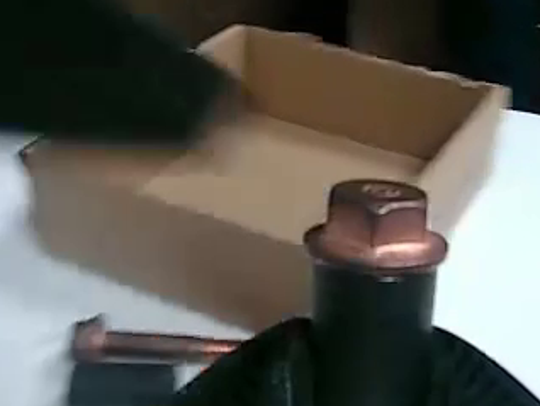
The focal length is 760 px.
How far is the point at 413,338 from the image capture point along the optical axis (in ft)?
0.404

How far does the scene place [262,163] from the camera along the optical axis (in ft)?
1.399

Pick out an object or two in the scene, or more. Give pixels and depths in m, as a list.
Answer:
- copper bolt [374,230]: 0.118 m
- black sleeve [367,350]: 0.123 m
- box [274,172]: 0.420 m

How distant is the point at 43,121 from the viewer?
5.32 inches

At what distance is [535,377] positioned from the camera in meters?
0.287

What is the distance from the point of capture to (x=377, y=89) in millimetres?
435

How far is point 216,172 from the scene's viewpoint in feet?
1.378

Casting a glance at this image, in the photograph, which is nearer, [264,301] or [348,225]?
[348,225]

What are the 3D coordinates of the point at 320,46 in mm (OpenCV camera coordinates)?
(29, -90, 444)

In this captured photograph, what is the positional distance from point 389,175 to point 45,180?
0.178m

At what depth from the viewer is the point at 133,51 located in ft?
0.435

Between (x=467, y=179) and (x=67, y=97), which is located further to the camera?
(x=467, y=179)

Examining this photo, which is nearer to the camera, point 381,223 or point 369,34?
point 381,223

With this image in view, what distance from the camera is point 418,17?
1.395 m

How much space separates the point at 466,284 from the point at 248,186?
13.0 cm

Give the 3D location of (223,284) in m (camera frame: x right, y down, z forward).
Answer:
(-0.019, 0.033, 0.319)

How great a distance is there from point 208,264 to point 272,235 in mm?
34

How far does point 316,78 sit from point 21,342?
22.4cm
